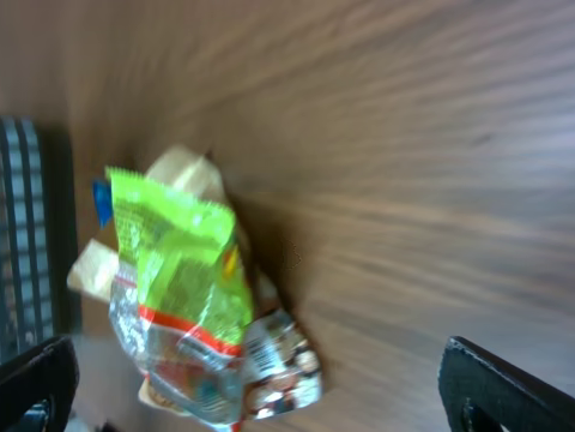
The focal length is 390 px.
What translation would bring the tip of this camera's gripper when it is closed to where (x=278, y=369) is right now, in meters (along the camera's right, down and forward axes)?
(0.001, 0.071, 0.173)

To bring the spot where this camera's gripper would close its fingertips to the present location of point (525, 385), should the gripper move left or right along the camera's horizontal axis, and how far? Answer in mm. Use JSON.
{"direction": "right", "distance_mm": 49}

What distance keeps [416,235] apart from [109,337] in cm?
45.5

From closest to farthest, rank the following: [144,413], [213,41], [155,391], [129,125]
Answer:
[155,391] → [213,41] → [129,125] → [144,413]

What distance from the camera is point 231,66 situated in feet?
0.977

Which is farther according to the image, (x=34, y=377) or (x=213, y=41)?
(x=213, y=41)

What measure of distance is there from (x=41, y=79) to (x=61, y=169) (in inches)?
7.10

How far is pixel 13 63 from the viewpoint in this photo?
69.7 cm

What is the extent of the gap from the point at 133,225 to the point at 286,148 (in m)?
0.116

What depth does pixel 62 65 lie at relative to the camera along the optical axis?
0.530 meters

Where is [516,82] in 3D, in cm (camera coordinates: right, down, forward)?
(10.1, -5.9, 17.9)

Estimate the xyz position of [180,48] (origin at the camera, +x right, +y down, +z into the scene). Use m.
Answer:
(-0.096, -0.149, 0.339)

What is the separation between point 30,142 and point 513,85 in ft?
1.779

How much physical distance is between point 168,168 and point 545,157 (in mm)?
248

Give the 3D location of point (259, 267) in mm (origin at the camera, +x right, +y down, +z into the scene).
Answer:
(-22, 39, 300)

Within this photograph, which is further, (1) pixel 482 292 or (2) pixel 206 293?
(2) pixel 206 293

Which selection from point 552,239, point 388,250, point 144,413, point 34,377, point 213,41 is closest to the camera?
point 34,377

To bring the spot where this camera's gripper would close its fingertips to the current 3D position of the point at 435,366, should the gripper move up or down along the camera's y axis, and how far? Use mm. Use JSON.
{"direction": "down", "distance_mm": 47}

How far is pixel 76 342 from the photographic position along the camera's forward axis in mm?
605

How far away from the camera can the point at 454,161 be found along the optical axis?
0.200 meters

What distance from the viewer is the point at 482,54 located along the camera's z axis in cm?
18.7

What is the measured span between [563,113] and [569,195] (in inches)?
1.34

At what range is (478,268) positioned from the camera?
198 mm

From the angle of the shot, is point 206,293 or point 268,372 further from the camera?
point 268,372

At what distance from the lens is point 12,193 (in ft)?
1.563

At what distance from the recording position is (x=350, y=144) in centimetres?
23.7

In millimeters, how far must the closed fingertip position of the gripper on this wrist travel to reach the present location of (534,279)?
148
